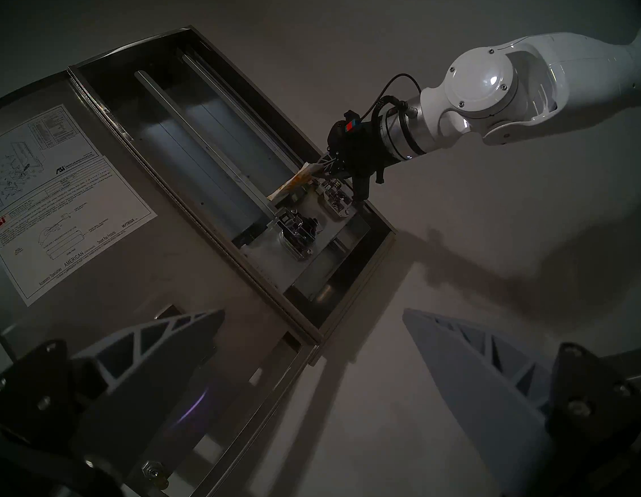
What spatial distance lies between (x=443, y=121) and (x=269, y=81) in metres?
0.519

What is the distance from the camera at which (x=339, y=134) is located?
36.3cm

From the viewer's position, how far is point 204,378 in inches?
13.46

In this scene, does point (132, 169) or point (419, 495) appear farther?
point (419, 495)

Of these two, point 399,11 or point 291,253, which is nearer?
point 291,253

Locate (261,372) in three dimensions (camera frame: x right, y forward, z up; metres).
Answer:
(-0.090, 0.421, -0.194)

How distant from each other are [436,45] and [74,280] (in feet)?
2.663

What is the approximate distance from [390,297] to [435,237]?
243 millimetres

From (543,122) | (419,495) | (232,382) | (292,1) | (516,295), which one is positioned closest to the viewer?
(543,122)

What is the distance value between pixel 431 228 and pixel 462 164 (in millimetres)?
184

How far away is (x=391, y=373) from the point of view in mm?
524

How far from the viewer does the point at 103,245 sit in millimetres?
332

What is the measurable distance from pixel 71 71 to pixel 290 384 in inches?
25.65

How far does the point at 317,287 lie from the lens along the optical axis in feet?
1.563

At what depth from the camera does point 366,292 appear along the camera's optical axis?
567 mm

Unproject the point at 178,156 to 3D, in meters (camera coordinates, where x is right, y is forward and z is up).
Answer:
(-0.289, 0.530, 0.187)

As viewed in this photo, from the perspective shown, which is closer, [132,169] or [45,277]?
[45,277]

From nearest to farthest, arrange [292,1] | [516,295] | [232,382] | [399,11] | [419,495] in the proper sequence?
[232,382]
[419,495]
[399,11]
[292,1]
[516,295]

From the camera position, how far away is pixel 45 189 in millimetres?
310

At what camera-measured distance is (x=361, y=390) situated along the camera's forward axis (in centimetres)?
48.8

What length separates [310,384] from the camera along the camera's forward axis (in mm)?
455

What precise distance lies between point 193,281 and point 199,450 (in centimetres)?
24.3

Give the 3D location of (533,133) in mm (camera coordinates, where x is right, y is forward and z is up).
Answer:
(237, 271, 126)
